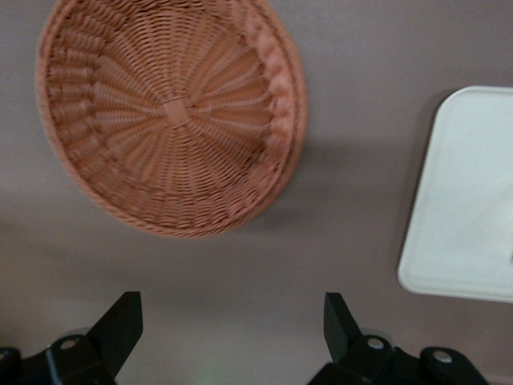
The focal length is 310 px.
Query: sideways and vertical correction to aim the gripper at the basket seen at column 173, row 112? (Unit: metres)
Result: That's 0.088 meters to the left and 0.116 meters up.
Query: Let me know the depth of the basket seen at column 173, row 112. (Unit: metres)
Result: Roughly 0.371 meters.
